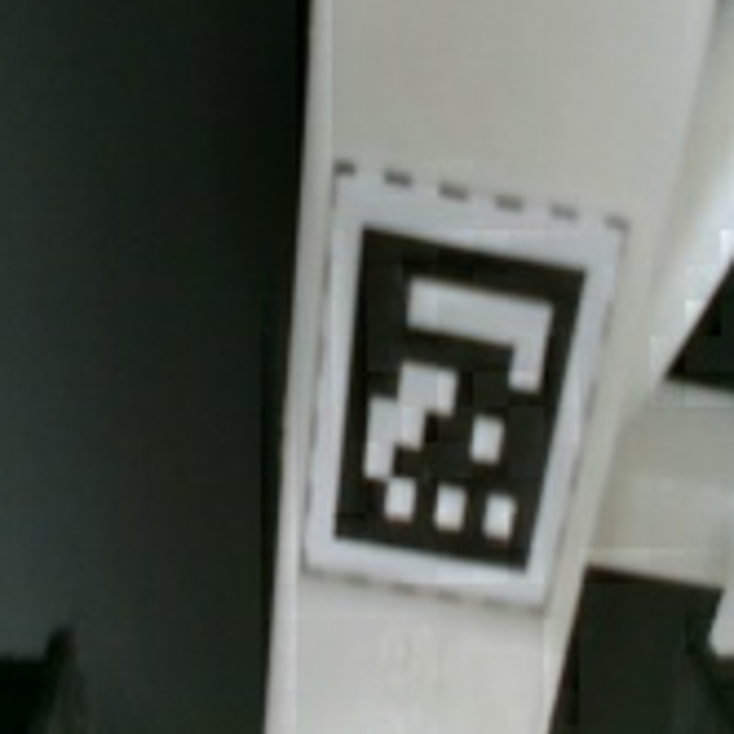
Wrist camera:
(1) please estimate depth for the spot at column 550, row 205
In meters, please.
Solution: Approximately 0.062 meters
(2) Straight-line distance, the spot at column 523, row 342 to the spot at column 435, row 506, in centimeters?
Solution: Approximately 1.3 centimeters
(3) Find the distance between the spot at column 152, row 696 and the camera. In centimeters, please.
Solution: Approximately 11.8 centimeters
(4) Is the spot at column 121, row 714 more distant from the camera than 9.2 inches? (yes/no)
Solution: No
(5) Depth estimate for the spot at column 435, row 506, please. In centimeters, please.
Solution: Approximately 7.1 centimeters
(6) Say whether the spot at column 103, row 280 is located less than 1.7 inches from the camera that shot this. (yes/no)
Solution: No
